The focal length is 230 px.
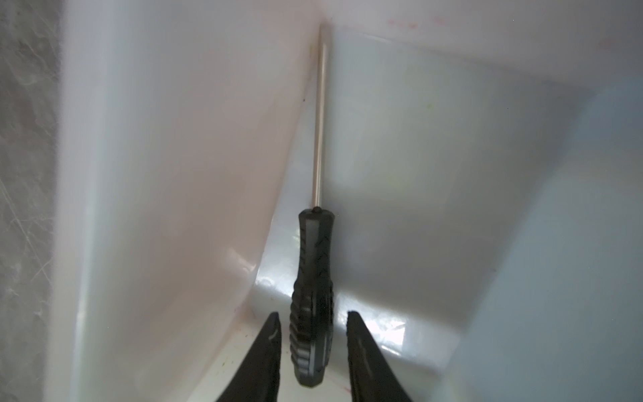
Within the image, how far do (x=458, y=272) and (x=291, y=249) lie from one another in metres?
0.076

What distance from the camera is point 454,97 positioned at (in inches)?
3.41

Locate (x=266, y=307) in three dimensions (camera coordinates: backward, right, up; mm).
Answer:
(-123, -27, -57)

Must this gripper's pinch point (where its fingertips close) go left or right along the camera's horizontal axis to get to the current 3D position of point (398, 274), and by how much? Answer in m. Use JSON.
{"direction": "right", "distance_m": 0.039}

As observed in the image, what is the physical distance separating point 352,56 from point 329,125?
2.7 cm

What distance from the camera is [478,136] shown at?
0.087 m

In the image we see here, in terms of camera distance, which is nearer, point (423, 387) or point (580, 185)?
point (580, 185)

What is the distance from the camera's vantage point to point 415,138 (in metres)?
0.093

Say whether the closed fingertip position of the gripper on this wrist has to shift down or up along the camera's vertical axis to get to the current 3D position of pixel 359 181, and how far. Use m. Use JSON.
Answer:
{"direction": "up", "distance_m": 0.056}

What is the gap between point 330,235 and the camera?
0.098 metres

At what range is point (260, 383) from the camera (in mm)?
62

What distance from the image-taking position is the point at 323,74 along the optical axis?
96 mm

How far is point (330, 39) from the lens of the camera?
0.305 feet

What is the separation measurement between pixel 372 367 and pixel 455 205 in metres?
0.066

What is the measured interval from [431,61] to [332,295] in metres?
0.100

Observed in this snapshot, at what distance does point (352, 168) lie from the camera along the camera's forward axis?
101 mm

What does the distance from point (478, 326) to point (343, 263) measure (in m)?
0.063

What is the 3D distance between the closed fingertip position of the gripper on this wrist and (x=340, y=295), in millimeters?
23

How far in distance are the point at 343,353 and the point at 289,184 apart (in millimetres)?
85

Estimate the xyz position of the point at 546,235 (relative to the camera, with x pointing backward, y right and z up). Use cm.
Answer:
(-8.6, 8.8, -1.4)

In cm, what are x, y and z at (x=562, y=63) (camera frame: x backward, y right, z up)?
(-7.7, 8.5, 4.2)

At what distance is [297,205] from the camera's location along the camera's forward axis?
0.111 meters

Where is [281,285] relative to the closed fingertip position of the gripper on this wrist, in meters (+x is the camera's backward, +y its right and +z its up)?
(-0.025, -0.017, 0.006)

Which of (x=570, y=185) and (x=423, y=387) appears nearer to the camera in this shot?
(x=570, y=185)
